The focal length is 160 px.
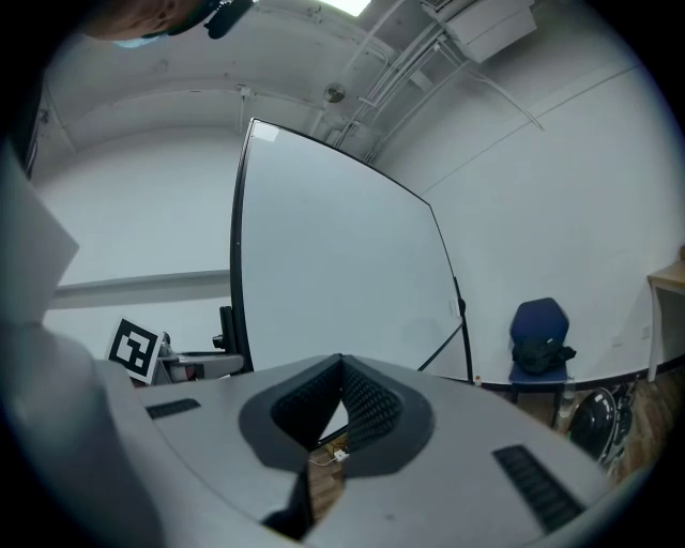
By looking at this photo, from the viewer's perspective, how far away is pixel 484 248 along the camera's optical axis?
1.155 m

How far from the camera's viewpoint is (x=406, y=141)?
166.9 cm

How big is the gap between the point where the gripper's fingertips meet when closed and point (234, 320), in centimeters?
24.5

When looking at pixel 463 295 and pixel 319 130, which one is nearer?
pixel 463 295

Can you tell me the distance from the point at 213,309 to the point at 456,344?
2.096m

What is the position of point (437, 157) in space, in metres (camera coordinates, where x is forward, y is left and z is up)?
(1.396, -1.021, 1.264)

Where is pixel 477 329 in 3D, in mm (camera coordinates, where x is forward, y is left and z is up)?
(1199, -1242, -515)

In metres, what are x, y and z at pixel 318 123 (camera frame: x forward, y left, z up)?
(1.427, 0.284, 1.696)

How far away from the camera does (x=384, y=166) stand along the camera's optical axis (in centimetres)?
203.5

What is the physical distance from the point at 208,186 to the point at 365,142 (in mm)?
1961

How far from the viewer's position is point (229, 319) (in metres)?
0.239

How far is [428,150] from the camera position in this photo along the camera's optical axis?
1.455m

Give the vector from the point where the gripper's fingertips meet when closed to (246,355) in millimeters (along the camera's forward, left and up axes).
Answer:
(137, 165, -93)

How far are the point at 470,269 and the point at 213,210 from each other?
2.177 metres

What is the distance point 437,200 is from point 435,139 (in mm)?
737

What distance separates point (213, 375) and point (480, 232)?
1.798m

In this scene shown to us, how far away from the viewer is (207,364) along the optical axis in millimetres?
162

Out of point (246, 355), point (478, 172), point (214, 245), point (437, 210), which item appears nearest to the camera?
point (246, 355)

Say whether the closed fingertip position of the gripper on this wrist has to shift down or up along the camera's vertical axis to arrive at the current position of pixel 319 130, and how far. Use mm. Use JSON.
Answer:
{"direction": "up", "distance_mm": 1769}

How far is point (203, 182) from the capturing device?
3.033ft

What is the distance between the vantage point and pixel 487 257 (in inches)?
44.66

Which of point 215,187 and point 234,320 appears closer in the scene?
point 234,320

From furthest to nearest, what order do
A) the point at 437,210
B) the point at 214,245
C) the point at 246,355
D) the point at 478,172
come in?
the point at 437,210, the point at 478,172, the point at 214,245, the point at 246,355

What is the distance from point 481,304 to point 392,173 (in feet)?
6.235

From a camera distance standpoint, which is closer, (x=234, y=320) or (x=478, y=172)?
(x=234, y=320)

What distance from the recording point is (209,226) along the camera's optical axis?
898 millimetres

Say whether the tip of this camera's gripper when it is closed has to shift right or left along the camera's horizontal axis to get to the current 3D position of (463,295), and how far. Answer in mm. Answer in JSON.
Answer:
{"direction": "right", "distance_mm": 1156}
